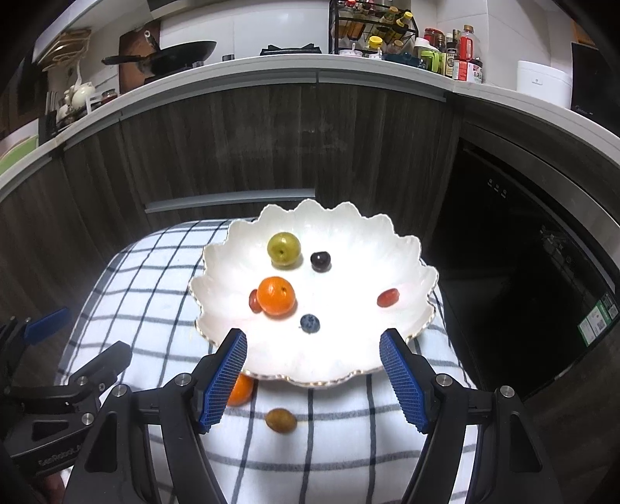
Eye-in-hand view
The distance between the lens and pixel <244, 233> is 34.0 cm.
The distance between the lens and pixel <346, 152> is 59.3 cm.
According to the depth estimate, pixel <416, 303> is 25.0 cm from the camera.
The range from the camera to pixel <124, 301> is 29.4 cm.
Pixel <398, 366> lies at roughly 9.1 cm from the camera.
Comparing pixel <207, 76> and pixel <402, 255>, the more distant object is pixel <207, 76>.
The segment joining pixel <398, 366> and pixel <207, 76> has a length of 65.9 cm.
